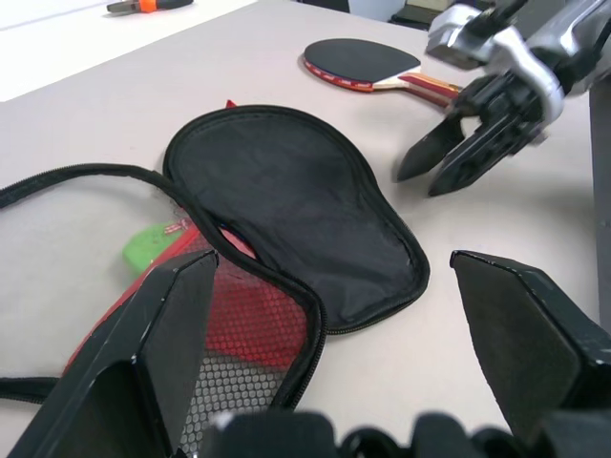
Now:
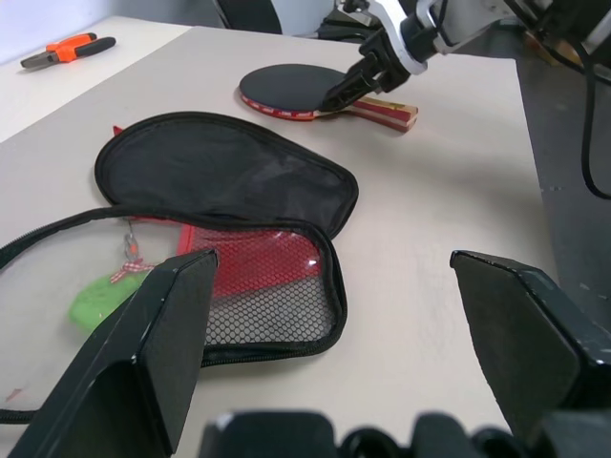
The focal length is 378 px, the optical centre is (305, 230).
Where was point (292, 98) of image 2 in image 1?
[353, 70]
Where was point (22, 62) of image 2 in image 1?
[108, 6]
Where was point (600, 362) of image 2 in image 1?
on the gripper
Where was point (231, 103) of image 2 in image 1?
[294, 68]
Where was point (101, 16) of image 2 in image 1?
out of view
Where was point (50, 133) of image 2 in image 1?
[125, 70]
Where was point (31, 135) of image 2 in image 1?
[109, 70]
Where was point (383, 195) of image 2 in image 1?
hidden
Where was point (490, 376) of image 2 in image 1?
on the gripper
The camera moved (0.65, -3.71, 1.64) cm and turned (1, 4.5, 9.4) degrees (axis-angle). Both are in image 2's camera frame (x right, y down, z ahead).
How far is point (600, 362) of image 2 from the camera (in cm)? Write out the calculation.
Match in image 1: it moves with the camera, so can't triangulate
Depth ~ 5.7 cm
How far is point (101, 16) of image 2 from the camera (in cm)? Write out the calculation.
Match in image 1: out of view, so can't triangulate
Depth ~ 72.2 cm
